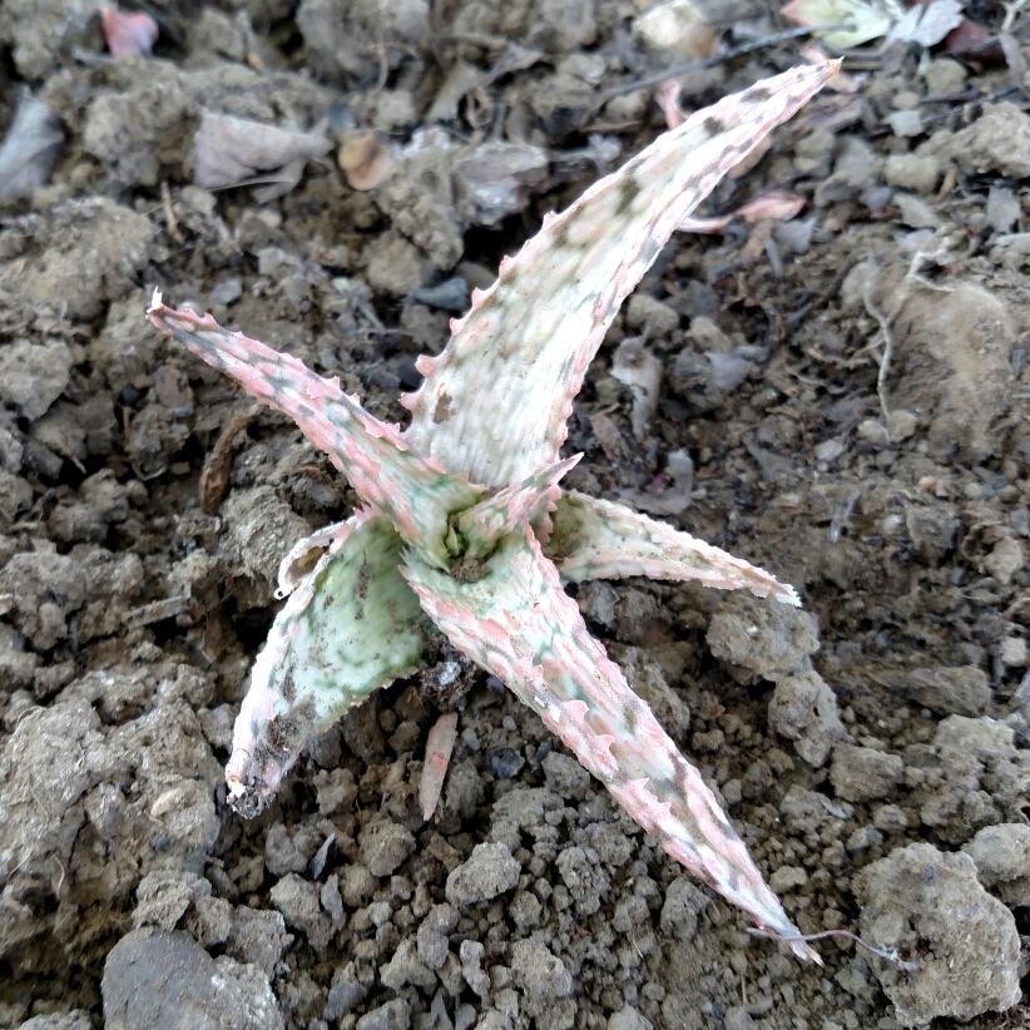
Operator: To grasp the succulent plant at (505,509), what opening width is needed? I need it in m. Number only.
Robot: 0.110
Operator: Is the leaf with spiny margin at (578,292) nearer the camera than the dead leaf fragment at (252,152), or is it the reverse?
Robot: leaf with spiny margin
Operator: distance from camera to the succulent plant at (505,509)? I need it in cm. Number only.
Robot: 17.4
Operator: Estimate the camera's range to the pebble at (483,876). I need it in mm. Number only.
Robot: 177
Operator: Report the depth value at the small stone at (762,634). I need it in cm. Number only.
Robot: 19.8
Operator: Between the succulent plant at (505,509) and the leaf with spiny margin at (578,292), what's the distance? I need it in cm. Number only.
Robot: 3.2
